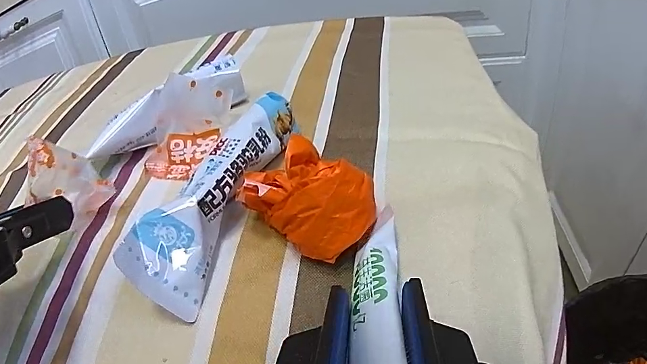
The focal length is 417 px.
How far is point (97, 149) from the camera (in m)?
0.221
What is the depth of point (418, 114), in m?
0.250
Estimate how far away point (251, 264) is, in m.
0.178
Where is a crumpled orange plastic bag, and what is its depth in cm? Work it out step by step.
Position in the image: (316, 205)
Edges: (280, 233), (343, 159)
Size in pixels = sqrt((343 - 280)^2 + (233 - 159)^2) = 97 px
True size: about 4.0 cm
Distance = focal length * true size / size in pixels = 417 * 4.0 / 97 = 17.2 cm
